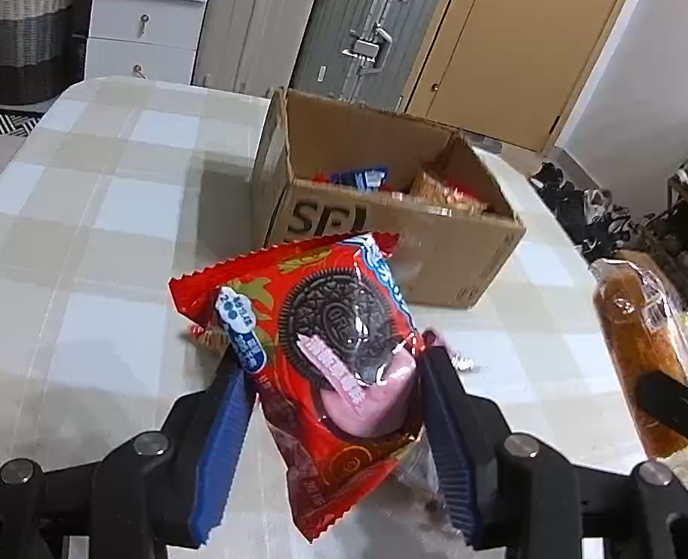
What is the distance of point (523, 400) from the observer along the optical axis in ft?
1.261

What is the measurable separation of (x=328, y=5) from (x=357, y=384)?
1.347 m

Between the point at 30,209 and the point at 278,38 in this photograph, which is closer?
the point at 30,209

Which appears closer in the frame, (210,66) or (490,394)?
(490,394)

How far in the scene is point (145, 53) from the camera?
1.193m

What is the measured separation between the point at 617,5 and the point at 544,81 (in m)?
0.635

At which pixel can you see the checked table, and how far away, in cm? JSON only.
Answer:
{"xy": [87, 247], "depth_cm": 33.7}

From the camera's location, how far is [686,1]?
60.66 inches

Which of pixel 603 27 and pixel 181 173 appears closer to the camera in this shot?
pixel 181 173

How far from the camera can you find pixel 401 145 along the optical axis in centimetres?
47.4

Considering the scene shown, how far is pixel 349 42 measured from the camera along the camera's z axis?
4.175 ft

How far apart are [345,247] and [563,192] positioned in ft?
6.471

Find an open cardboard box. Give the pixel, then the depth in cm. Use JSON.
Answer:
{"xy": [388, 209], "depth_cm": 33.3}

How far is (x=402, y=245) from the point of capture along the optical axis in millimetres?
362

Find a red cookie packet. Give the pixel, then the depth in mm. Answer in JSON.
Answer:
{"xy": [328, 352], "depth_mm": 113}

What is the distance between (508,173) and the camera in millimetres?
751

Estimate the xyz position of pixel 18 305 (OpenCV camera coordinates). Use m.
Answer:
(-0.234, 0.025, 0.275)

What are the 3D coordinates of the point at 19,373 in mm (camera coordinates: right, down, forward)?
(-209, 66, 243)

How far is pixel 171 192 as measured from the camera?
1.381 ft

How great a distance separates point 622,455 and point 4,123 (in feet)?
5.379
